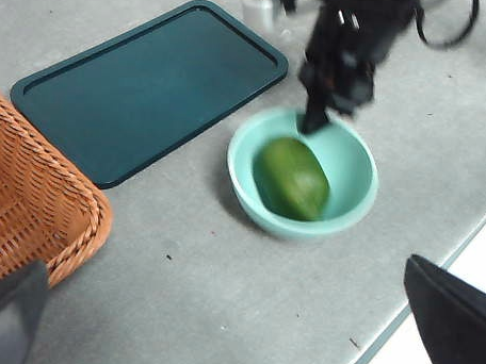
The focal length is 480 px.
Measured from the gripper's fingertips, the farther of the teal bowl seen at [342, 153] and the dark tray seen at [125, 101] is the dark tray.
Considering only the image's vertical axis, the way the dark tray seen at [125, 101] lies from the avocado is up.
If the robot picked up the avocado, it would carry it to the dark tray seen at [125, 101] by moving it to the left in the frame.
